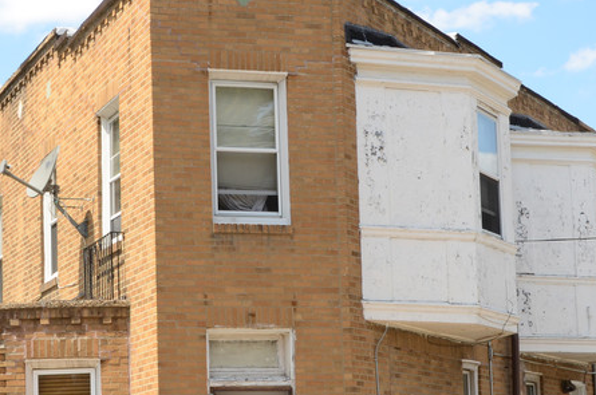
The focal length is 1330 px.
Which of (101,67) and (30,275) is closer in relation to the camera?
(101,67)

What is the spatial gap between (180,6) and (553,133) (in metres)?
7.12

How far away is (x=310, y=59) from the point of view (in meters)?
16.1

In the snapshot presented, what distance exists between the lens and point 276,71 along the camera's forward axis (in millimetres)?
15917

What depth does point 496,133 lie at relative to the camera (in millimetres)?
18340

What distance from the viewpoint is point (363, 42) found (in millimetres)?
16604

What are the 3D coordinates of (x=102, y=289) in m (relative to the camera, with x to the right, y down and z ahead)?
(-2.50, 1.18, 16.87)

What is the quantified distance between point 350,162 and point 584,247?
19.3ft

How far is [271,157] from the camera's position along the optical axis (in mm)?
15956

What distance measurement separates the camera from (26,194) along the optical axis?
20413mm

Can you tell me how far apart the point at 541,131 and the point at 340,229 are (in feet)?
18.1

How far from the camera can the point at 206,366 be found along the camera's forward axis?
15.1 meters

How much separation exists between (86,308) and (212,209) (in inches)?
75.6

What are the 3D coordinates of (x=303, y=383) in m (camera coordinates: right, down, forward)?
(0.06, 2.14, 15.25)

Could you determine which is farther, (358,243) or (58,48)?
(58,48)

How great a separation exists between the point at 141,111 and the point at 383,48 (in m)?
3.07

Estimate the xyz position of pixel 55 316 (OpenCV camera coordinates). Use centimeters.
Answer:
(-287, 141, 1562)

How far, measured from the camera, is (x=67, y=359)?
1559 cm

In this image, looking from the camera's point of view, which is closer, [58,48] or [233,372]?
[233,372]

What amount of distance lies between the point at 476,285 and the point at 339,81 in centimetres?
310

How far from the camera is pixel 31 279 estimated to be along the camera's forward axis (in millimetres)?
20207
